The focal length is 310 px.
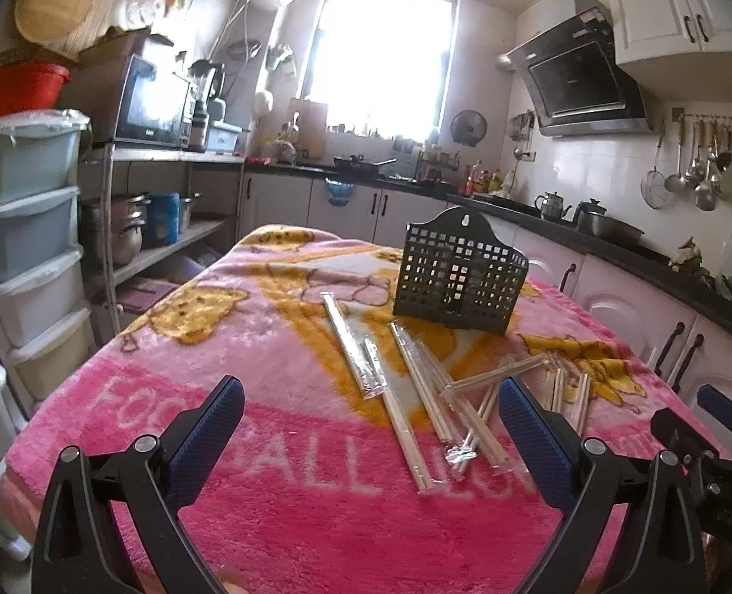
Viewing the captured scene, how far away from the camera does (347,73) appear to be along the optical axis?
201.2cm

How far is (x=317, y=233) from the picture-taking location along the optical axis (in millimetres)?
757

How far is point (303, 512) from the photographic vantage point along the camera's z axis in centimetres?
14.8

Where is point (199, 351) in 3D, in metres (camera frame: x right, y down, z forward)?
(-0.164, 0.053, 0.271)

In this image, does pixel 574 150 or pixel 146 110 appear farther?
pixel 574 150

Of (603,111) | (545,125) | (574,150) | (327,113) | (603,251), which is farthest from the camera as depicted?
(327,113)

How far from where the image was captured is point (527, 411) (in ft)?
0.28

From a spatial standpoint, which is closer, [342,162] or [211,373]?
[211,373]

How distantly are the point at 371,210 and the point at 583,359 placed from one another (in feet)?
5.11

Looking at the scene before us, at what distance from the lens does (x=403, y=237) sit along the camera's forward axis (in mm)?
1866

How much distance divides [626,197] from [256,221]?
1.99 metres

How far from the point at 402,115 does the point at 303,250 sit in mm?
2049

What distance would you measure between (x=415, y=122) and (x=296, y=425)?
98.08 inches

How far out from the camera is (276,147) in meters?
1.94

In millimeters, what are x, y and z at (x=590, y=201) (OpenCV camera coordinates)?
(1131, -479, 1214)

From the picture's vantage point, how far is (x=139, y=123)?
63.0 cm

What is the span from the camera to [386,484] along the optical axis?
0.18m

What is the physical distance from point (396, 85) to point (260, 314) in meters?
2.43

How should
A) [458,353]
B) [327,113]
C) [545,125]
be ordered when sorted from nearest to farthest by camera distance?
[458,353], [545,125], [327,113]

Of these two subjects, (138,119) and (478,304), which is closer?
(478,304)

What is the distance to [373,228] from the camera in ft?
6.01

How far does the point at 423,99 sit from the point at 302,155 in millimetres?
1078

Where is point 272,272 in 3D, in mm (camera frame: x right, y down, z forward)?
(-153, -40, 494)
